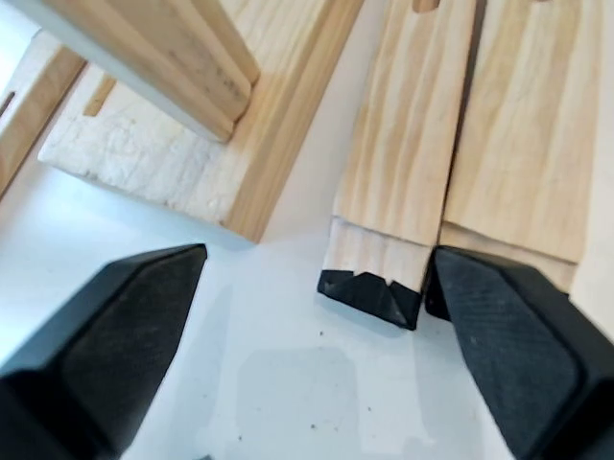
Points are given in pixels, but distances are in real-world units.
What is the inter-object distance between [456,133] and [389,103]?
0.027m

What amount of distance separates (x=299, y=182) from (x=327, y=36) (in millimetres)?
67

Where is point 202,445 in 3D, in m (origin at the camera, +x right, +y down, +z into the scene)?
(-0.042, 0.078, 0.113)

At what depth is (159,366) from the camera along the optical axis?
73mm

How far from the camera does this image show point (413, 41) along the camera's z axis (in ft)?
0.377

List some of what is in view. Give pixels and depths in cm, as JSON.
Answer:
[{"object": "flat leg", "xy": [393, 221], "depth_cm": 10.2}]

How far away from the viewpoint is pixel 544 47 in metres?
0.100

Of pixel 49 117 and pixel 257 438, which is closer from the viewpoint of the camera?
pixel 257 438

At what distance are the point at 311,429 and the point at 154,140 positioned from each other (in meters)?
0.134

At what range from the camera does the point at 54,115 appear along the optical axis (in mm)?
216

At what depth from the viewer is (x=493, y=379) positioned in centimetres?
6.7

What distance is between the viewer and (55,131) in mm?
153

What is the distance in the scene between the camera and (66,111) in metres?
0.155

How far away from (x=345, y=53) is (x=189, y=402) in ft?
0.588

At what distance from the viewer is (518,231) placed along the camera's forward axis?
0.302 feet

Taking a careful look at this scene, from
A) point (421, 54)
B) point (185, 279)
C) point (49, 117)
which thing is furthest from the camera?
point (49, 117)

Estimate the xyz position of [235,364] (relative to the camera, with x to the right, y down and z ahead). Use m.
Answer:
(-0.031, 0.049, 0.118)

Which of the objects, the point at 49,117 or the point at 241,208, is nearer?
the point at 241,208
